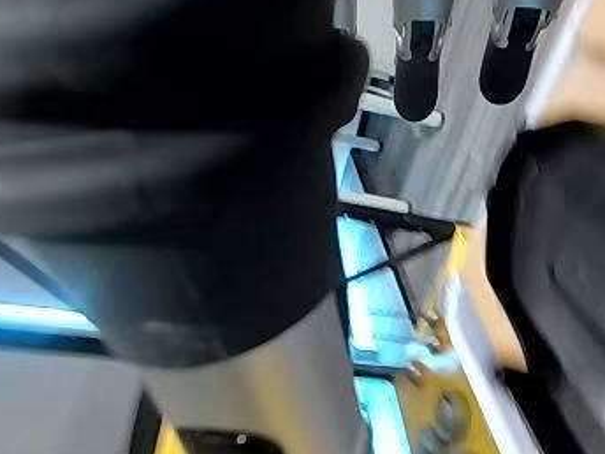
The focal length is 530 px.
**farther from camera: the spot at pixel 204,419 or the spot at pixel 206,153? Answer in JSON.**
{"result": "spot at pixel 204,419"}

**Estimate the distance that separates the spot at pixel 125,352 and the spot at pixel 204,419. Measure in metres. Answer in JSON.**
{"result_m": 0.02}

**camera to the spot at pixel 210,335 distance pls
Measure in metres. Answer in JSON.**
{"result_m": 0.08}

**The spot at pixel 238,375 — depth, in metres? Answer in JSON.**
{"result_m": 0.08}

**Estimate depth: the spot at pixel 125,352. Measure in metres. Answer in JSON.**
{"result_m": 0.08}

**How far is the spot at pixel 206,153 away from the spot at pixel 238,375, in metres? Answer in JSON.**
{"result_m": 0.04}

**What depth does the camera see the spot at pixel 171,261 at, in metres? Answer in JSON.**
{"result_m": 0.07}

